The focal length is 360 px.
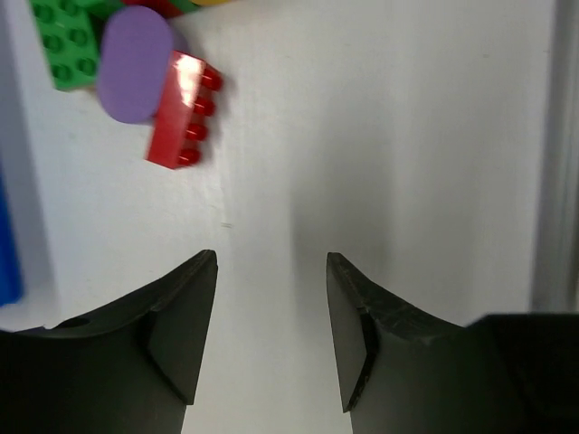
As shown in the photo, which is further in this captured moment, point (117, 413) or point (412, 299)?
point (412, 299)

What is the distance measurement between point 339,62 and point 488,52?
89 millimetres

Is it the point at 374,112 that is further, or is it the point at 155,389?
the point at 374,112

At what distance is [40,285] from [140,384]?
246 mm

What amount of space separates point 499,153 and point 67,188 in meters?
0.29

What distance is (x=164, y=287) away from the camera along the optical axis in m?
0.10

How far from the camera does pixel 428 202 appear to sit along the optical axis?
230 millimetres

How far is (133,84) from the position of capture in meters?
0.20

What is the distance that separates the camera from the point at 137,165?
0.788 ft

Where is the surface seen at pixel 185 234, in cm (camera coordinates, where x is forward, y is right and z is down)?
(24.8, -6.7, 1.0)

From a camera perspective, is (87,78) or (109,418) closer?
(109,418)

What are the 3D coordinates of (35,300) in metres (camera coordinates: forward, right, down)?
(0.268, -0.188, 0.061)

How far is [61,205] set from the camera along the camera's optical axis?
0.822ft

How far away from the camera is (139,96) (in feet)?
0.66

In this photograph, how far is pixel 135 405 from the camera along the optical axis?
0.07m

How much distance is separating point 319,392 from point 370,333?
0.22 metres

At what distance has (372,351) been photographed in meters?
0.07

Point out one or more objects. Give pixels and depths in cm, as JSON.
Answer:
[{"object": "red lego", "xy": [181, 110], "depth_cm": 20.1}]
